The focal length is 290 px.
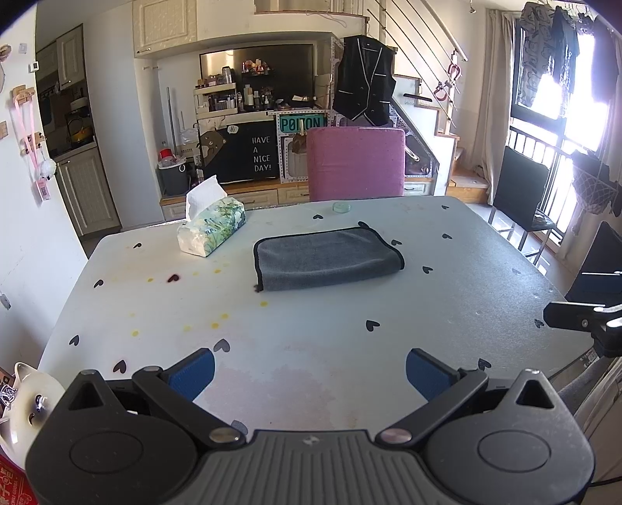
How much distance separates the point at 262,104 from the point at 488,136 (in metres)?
2.29

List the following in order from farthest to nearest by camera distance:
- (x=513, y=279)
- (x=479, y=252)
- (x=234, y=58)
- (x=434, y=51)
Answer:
1. (x=234, y=58)
2. (x=434, y=51)
3. (x=479, y=252)
4. (x=513, y=279)

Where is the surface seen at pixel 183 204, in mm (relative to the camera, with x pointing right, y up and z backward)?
(-1038, 641, -2161)

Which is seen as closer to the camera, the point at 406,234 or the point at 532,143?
the point at 406,234

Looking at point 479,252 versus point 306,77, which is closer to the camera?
point 479,252

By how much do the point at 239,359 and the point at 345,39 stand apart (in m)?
2.15

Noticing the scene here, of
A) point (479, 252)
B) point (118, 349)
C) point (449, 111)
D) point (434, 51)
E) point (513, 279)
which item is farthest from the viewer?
point (449, 111)

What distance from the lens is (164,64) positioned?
171.2 centimetres

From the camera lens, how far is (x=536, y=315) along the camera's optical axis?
0.48 metres

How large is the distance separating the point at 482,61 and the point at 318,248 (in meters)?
3.17

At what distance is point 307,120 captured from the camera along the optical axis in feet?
6.28

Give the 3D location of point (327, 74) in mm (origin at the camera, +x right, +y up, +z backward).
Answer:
(134, 1584, -1789)

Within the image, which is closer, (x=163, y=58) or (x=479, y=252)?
(x=479, y=252)

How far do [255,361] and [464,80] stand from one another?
3.26m

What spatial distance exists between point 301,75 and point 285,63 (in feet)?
0.59

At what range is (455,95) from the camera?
2.24 meters

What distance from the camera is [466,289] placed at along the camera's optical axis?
0.55 m

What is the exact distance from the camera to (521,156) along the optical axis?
4.401 feet

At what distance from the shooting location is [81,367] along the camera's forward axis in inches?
15.51

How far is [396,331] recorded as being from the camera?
0.47 meters

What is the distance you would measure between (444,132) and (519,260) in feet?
6.72

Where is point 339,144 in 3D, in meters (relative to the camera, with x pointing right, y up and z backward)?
(0.208, 0.970, -1.858)

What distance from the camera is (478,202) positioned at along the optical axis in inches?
102.90
